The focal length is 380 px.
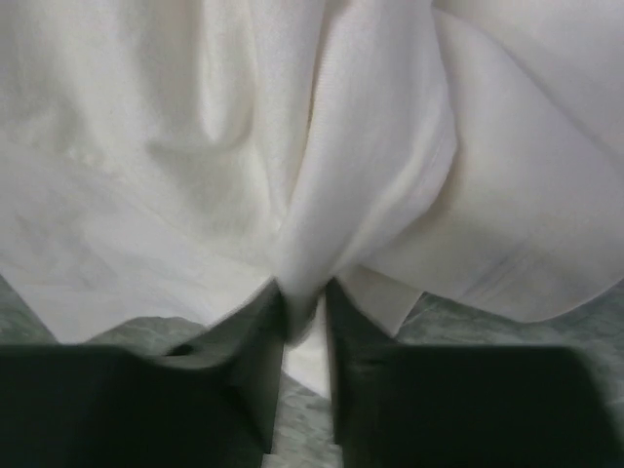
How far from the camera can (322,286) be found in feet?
0.427

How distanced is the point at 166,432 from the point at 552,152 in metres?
0.117

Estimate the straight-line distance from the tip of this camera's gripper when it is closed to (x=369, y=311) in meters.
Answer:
0.030

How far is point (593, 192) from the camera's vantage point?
11.2cm

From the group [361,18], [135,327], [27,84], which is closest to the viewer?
[361,18]

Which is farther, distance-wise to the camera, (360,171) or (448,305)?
(448,305)

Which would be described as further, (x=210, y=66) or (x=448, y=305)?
(x=448, y=305)

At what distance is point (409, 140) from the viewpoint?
102 mm

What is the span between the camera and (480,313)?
0.511ft

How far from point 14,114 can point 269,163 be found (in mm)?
90

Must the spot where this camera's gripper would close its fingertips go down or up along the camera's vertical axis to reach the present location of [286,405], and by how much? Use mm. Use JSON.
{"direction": "down", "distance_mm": 82}

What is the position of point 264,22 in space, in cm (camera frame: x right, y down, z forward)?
(-1.2, -4.7, 8.6)

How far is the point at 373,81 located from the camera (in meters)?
0.091

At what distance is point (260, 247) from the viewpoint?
14.4 centimetres

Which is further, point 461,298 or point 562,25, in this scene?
point 461,298

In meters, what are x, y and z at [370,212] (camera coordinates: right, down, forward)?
(0.015, -0.006, 0.112)

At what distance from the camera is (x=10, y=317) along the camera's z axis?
0.972 feet

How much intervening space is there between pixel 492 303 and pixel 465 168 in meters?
0.054

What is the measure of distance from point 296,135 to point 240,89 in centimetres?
2.2

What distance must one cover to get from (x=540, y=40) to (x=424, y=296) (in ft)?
0.328

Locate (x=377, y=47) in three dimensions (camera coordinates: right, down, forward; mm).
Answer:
(13, -42, 87)

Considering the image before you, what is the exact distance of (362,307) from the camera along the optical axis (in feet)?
0.511

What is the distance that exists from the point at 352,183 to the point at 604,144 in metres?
0.075

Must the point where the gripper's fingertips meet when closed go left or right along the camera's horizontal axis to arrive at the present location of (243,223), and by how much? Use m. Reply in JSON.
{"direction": "left", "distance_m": 0.022}

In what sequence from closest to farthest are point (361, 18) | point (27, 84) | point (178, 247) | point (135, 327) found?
point (361, 18) < point (27, 84) < point (178, 247) < point (135, 327)

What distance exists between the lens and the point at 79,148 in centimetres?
13.3

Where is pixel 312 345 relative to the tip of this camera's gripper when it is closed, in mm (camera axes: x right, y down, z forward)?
(2, 34, 28)
